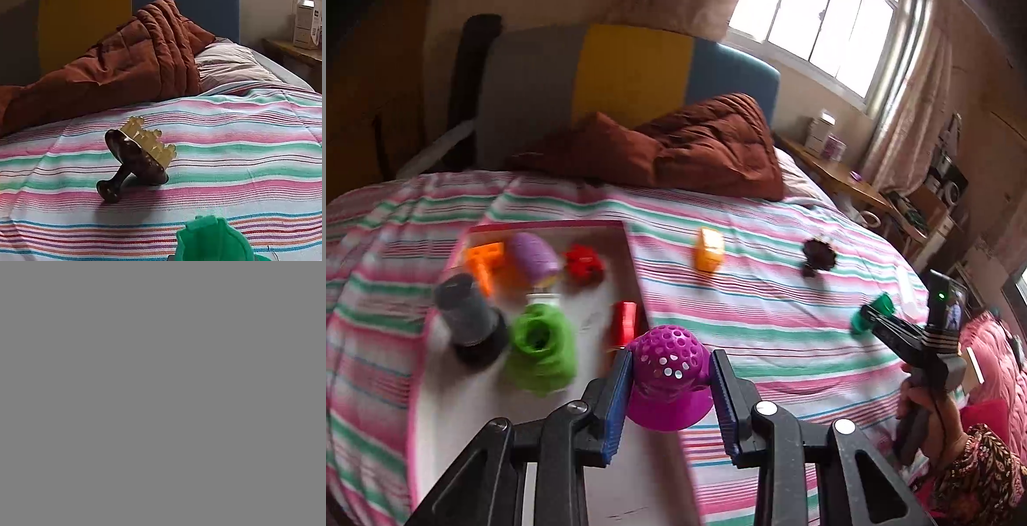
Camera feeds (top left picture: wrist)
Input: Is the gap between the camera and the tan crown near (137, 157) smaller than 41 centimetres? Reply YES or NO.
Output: YES
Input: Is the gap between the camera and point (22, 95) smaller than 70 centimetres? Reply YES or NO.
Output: YES
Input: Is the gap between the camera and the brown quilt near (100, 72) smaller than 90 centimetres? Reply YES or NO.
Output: YES
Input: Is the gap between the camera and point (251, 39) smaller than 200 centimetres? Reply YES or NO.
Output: YES
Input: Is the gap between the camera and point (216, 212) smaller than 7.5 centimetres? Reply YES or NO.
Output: NO
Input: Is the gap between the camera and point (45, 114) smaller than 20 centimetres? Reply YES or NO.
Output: NO
